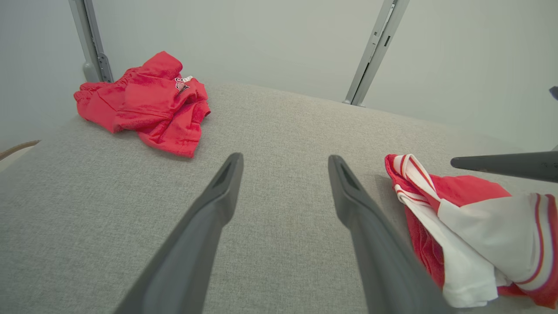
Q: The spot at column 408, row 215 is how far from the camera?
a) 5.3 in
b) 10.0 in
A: b
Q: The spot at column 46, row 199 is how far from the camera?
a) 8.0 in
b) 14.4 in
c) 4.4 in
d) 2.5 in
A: a
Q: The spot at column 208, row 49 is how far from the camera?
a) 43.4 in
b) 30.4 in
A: b
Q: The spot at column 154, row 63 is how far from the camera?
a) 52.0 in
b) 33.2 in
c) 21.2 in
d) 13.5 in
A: d
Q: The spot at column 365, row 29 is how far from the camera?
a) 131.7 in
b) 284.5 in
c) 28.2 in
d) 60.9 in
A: c
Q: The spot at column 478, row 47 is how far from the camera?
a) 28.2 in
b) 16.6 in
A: a
